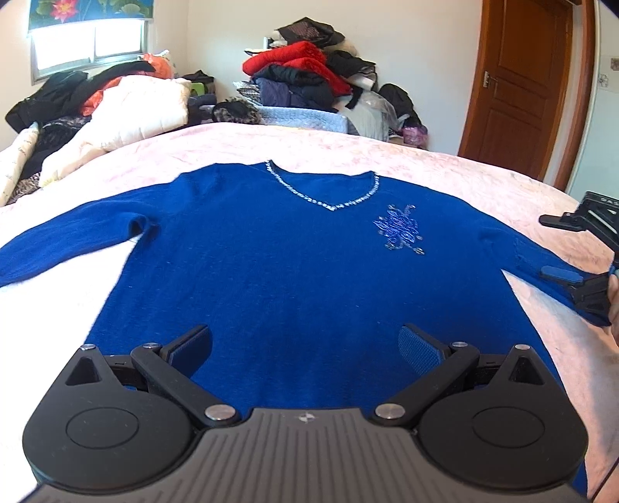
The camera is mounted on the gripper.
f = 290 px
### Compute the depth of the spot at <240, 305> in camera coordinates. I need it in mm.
228 mm

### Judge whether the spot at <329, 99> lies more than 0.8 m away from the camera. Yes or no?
yes

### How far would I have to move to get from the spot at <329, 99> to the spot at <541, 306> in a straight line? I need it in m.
1.706 m

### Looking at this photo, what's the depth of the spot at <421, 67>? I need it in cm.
176.9 cm

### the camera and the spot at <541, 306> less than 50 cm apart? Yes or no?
yes

